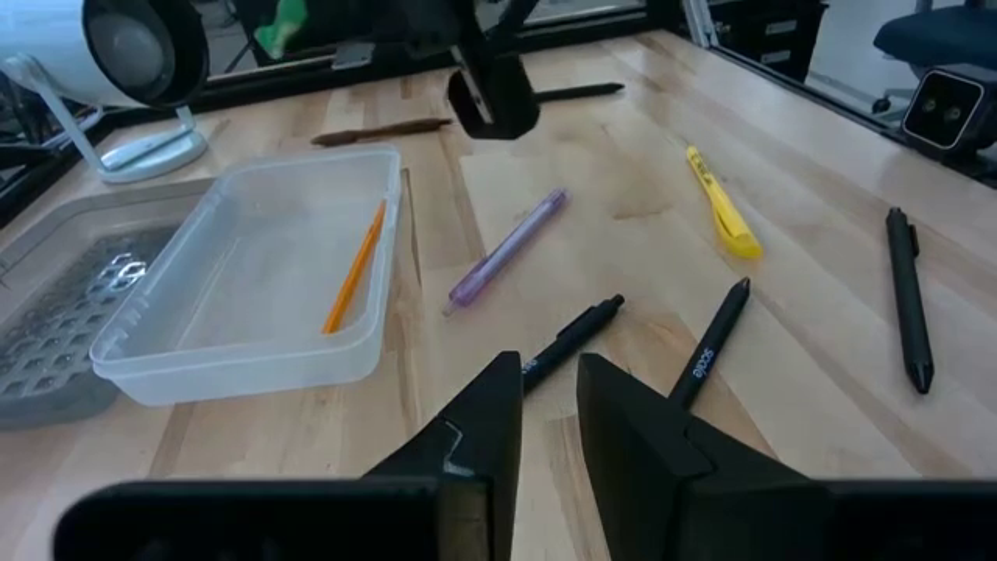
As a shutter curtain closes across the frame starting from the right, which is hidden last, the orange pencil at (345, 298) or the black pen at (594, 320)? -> the orange pencil
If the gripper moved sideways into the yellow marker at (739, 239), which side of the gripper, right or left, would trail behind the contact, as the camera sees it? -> left
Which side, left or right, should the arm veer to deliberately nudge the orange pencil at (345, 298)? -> left
